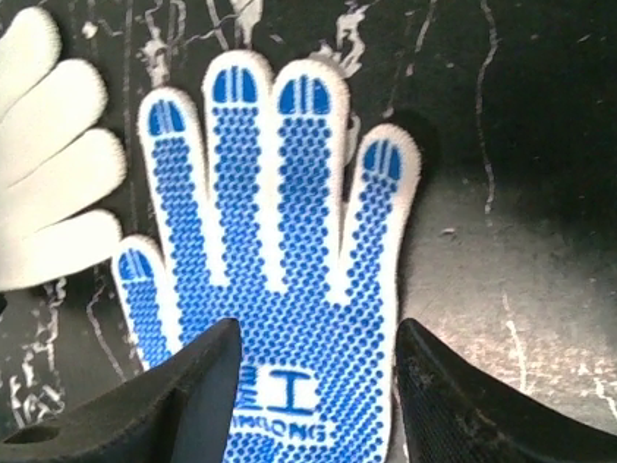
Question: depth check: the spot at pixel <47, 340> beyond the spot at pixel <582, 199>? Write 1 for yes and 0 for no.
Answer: 1

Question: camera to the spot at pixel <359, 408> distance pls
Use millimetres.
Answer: 215 mm

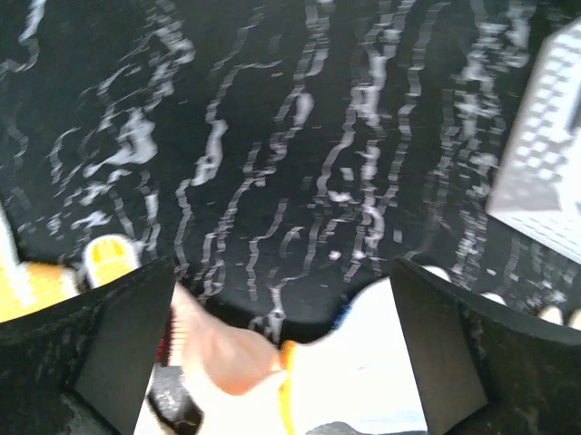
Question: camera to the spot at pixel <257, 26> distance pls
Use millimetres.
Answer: 281 mm

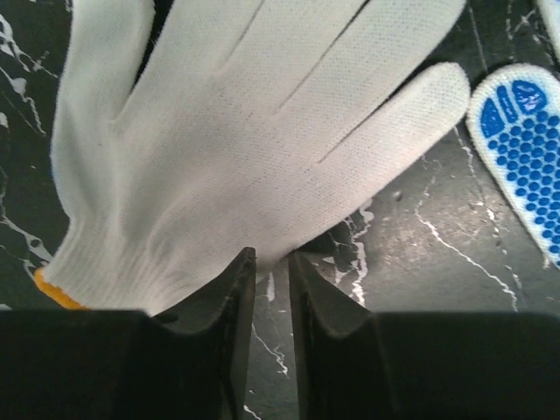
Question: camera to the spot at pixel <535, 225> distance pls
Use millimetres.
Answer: 131 mm

